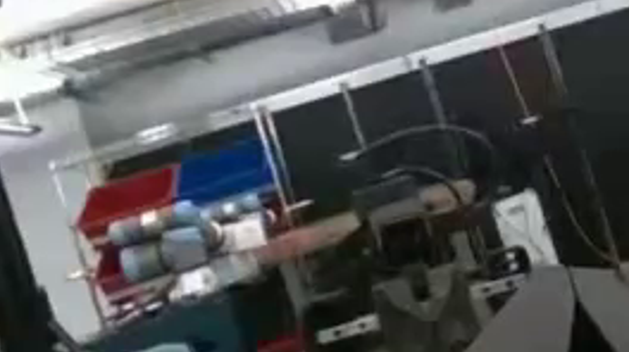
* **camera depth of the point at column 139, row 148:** 201.8 in
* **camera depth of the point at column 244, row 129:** 183.6 in
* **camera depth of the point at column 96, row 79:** 204.9 in
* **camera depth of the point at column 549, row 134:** 164.2 in
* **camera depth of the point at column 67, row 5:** 191.1 in
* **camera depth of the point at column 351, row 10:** 195.8 in
